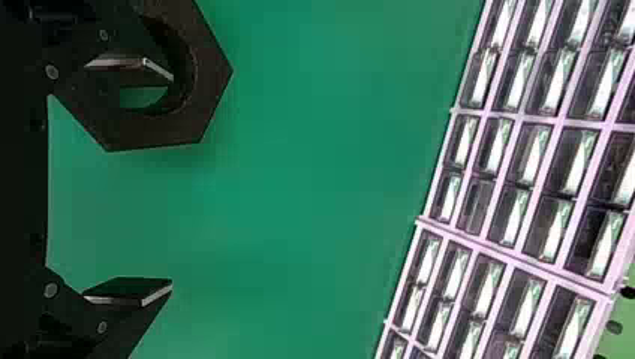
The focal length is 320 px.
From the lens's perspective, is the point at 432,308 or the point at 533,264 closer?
the point at 533,264

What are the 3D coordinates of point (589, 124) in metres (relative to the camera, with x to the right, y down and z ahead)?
(0.287, -0.061, 0.340)

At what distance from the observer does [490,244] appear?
400 millimetres

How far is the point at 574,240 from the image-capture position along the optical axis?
340 millimetres

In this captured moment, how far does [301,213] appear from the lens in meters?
0.375

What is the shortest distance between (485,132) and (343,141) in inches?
7.57

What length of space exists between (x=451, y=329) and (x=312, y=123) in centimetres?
31.4

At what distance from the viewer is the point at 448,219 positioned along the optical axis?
444 millimetres

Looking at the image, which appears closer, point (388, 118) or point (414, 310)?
point (388, 118)

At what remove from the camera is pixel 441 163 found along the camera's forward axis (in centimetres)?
45.9

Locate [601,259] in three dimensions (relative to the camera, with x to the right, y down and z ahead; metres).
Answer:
(0.282, 0.077, 0.319)

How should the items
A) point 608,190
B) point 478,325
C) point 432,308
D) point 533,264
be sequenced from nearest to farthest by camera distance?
point 608,190 < point 533,264 < point 478,325 < point 432,308

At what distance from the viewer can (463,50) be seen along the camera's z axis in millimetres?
443

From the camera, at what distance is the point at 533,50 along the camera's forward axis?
38.3cm

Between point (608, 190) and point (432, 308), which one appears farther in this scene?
point (432, 308)

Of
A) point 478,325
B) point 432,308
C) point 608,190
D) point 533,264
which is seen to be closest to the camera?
point 608,190

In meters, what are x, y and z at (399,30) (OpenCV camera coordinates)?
(0.094, -0.179, 0.378)

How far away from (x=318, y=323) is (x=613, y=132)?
0.400 m

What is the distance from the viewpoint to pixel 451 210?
441 millimetres

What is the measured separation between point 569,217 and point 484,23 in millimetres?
273

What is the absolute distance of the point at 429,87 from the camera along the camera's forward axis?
427 millimetres

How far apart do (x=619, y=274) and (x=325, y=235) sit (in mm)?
303

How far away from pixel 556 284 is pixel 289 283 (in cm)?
29.4
